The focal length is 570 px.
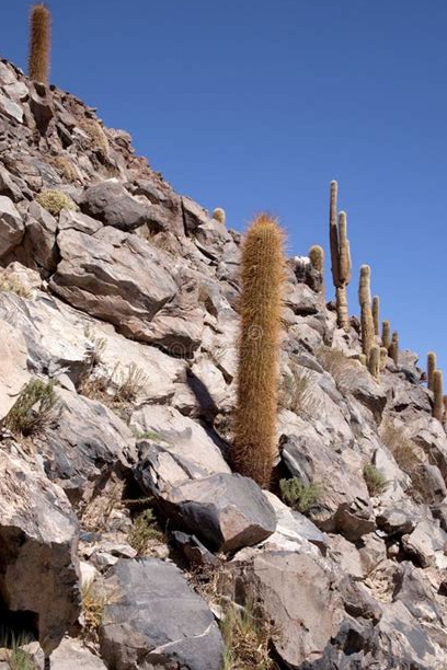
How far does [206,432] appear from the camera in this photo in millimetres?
7233

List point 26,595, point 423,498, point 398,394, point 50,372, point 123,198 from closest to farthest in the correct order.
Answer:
1. point 26,595
2. point 50,372
3. point 123,198
4. point 423,498
5. point 398,394

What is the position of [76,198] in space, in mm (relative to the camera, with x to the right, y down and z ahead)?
(-2508, -2320, 9774)

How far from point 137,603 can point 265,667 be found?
3.68 ft

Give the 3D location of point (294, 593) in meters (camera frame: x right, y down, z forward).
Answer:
(0.56, 2.07, 4.57)

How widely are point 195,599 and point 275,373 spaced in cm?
336

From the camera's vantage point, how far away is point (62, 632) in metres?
3.52

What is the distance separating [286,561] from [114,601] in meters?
1.55

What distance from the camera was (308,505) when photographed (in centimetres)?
670

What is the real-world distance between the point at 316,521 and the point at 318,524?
3.1 inches

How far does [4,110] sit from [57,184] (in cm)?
353

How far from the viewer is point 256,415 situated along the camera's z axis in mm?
6929

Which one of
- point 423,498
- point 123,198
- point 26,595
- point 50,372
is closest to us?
point 26,595

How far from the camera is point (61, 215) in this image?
840 cm

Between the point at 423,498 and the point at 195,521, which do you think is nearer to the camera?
the point at 195,521

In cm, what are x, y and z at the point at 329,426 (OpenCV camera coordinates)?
(176, 153, 960)

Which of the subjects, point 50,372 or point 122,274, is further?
point 122,274

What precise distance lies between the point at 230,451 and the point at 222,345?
2.53 m

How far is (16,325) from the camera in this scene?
5690 millimetres

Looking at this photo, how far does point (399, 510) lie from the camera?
8.49 m

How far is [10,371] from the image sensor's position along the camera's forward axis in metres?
3.66

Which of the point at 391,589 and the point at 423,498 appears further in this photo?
the point at 423,498

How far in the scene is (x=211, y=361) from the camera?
8799 mm
